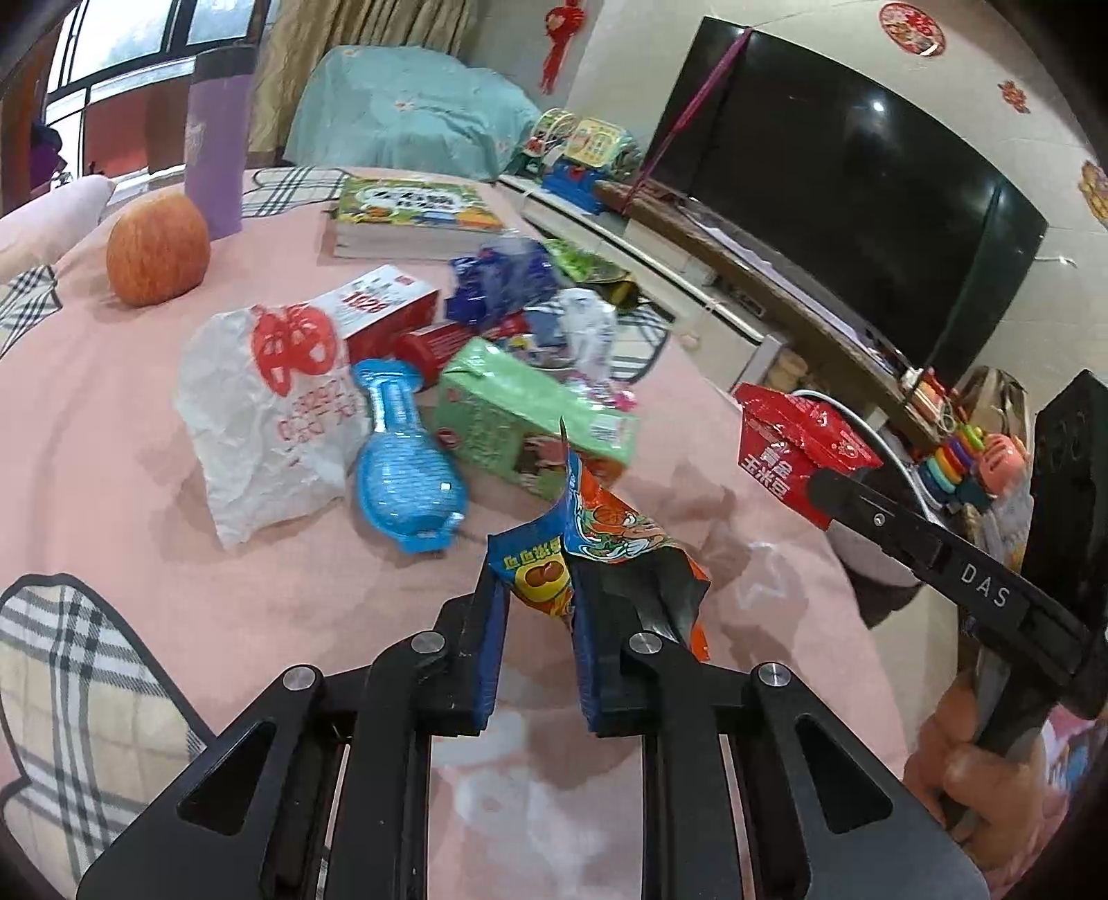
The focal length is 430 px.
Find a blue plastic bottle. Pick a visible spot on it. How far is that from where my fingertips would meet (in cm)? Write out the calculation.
Where the fingertips would meet: at (531, 567), depth: about 13.1 cm
Blue plastic bottle: at (402, 471), depth: about 17.1 cm
Ahead = object depth - fingertip depth = 17.1 - 13.1 = 4.0 cm
Right of the fingertips: about -5.3 cm
Down from the fingertips: about -2.8 cm
Total distance = sqrt(ahead^2 + right^2 + down^2) = sqrt(4.0^2 + (-5.3)^2 + (-2.8)^2) = 7.2 cm
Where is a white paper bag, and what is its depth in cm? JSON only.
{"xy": [278, 402], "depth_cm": 13.2}
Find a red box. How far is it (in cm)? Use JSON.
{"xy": [381, 305], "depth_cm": 22.5}
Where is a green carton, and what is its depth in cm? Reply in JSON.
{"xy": [527, 423], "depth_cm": 17.2}
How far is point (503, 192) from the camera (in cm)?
143.5
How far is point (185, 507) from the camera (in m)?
0.138
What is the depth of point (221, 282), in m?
0.243
